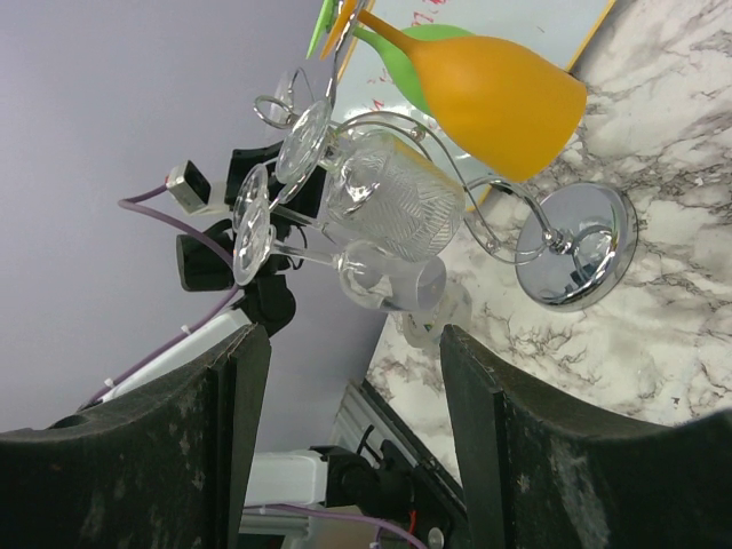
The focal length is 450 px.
The camera sees the surface at (206, 29) at a depth of 68.1 centimeters.
The camera sees the surface at (580, 397) at a depth of 44.3 centimeters.
Measured from the camera, the farther of the surface at (541, 395) and the surface at (649, 124) is the surface at (649, 124).
Of the surface at (535, 307) and the surface at (379, 335), the one sitting further away is the surface at (379, 335).
The distance between the lens and the surface at (564, 220) is 49.9 centimeters.
distance from the surface at (206, 29) to the surface at (564, 220) is roughly 59.4 centimeters
